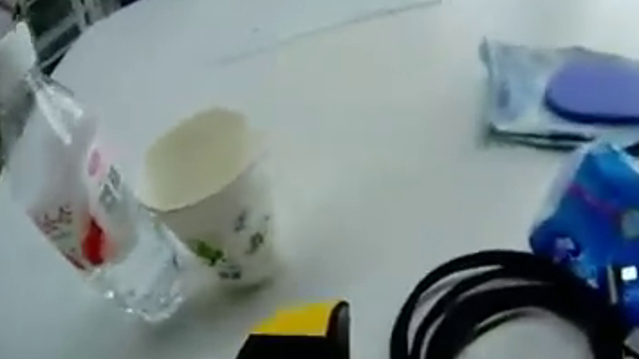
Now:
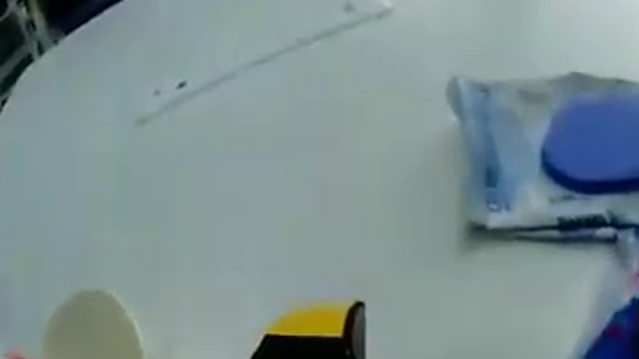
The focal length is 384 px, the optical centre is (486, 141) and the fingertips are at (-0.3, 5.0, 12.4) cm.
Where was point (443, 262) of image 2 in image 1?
[458, 158]
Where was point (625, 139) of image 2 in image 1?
[611, 92]
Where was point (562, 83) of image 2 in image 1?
[566, 52]
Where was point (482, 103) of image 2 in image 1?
[502, 56]
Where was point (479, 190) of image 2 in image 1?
[493, 108]
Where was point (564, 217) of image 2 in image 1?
[555, 131]
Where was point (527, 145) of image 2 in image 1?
[534, 86]
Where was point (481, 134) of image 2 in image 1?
[499, 74]
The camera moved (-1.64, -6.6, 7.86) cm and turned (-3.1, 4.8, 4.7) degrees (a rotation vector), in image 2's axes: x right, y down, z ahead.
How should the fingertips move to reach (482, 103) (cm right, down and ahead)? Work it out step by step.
Same point in image 1: (502, 56)
Lens distortion: small
With the camera's turn undone = (502, 56) rotated by (3.1, -4.8, -4.7) degrees = (462, 34)
Parallax in y = 34 - 103 = -69 px
Pixels from centre = 34 - 141 = -107 px
Depth = (focal length · move down - pixels from centre · move ahead) / parallax = (384 · (-6.6) - (-107) · 7.86) / (-69) = (-2534.4 - (-841.02)) / (-69) = -1693.38 / (-69) = 24.5 cm
Right of the camera = (x - centre x) · depth / focal length = (482 - 486) · 24.5 / 384 = -0.3 cm
Down from the camera = (y - centre y) · depth / focal length = (103 - 141) · 24.5 / 384 = -2.4 cm
Offset = (right, down, depth) - fingertips = (-0.3, -2.4, 24.5) - (-0.3, 5.0, 12.4) = (0.0, -7.4, 12.1) cm
Between the fingers? no
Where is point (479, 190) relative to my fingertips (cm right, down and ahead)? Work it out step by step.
Same point in image 1: (493, 108)
Lens distortion: small
With the camera's turn undone = (493, 108) rotated by (3.1, -4.8, -4.7) degrees = (457, 88)
Parallax in y = 88 - 190 = -102 px
Pixels from centre = 88 - 141 = -53 px
Depth = (focal length · move down - pixels from centre · move ahead) / parallax = (384 · (-6.6) - (-53) · 7.86) / (-102) = (-2534.4 - (-416.58)) / (-102) = -2117.82 / (-102) = 20.8 cm
Right of the camera = (x - centre x) · depth / focal length = (479 - 486) · 20.8 / 384 = -0.4 cm
Down from the camera = (y - centre y) · depth / focal length = (190 - 141) · 20.8 / 384 = 2.7 cm
Offset = (right, down, depth) - fingertips = (-0.4, 2.7, 20.8) - (-0.3, 5.0, 12.4) = (-0.1, -2.3, 8.4) cm
Between the fingers? no
